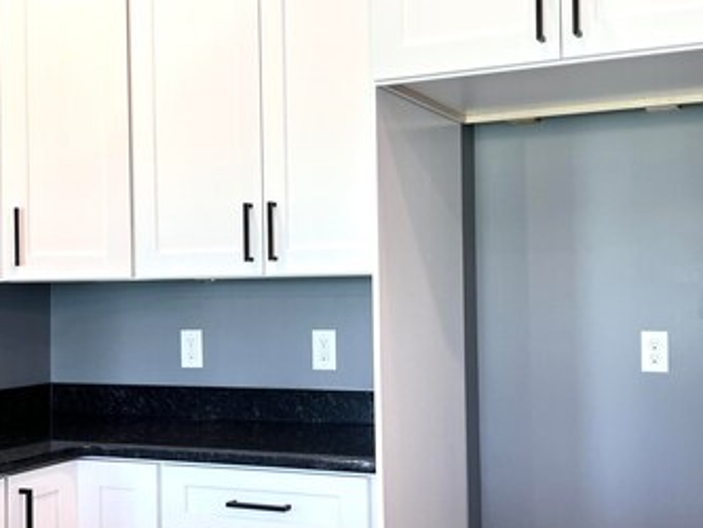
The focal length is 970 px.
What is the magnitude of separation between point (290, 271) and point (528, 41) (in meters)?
0.92

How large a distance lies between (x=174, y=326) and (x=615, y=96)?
1572 mm

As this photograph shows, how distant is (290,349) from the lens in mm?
3029

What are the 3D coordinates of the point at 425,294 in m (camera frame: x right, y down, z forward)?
(0.20, 0.08, 2.59)

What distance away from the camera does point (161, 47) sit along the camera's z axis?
9.19 ft

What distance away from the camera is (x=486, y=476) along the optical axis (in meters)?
2.92

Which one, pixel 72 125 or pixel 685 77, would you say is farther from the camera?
pixel 72 125

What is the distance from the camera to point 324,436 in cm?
272

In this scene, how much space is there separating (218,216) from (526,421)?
109 cm

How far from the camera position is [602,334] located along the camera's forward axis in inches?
110

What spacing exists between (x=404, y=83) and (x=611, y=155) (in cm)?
83

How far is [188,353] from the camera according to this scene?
10.4 feet

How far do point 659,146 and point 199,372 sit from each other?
1.58m

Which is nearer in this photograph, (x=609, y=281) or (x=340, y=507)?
(x=340, y=507)

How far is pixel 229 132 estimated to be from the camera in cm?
271

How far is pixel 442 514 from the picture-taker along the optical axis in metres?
2.65

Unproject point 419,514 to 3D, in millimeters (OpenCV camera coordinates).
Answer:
(173, 642, 2492)

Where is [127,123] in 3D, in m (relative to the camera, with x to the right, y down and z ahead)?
(-0.66, -0.41, 2.84)

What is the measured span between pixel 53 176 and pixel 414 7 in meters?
1.20

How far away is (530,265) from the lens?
2882mm
